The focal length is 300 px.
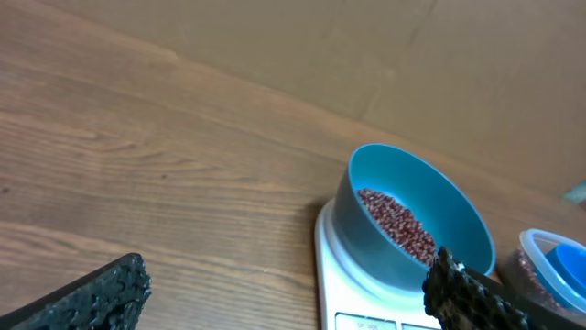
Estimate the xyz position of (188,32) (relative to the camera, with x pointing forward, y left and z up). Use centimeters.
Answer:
(50.2, 18.0, 22.6)

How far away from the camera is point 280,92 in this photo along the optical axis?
57.4cm

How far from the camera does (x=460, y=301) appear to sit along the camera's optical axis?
0.270 feet

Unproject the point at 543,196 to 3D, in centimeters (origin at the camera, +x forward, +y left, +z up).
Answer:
(76.8, -65.0, -8.0)

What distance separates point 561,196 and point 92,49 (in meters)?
1.147

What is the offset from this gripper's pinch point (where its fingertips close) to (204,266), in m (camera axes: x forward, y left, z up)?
(0.173, 0.080, -0.057)

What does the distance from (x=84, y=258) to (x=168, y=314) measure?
80 millimetres

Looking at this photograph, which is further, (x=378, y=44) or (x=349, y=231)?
(x=378, y=44)

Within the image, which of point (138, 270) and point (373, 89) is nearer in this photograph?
point (138, 270)

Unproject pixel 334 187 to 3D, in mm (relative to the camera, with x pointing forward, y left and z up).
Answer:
(428, -58, -31)

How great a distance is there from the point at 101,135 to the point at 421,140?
2.021 feet

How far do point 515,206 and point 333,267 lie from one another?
56.9 centimetres

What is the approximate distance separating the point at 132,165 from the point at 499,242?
1.905 ft

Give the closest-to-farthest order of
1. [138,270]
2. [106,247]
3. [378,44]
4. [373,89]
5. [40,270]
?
[138,270]
[40,270]
[106,247]
[378,44]
[373,89]

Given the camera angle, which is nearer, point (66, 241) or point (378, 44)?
point (66, 241)

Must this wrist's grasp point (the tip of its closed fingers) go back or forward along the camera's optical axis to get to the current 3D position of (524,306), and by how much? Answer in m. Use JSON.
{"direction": "back", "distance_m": 0.032}

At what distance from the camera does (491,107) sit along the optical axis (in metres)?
0.629

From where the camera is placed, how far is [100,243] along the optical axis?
0.245m

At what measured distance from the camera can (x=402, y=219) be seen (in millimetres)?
354

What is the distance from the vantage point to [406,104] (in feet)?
2.019

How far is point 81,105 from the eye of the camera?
1.119 ft

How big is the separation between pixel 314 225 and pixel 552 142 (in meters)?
0.693

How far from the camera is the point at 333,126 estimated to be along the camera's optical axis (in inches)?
22.11

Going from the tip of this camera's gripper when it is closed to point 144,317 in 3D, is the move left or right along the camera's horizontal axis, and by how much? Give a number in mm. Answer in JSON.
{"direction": "left", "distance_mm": 112}

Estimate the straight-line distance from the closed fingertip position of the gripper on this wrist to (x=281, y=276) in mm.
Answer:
211

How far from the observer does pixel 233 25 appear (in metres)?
0.499

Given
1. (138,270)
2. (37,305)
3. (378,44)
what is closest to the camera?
(37,305)
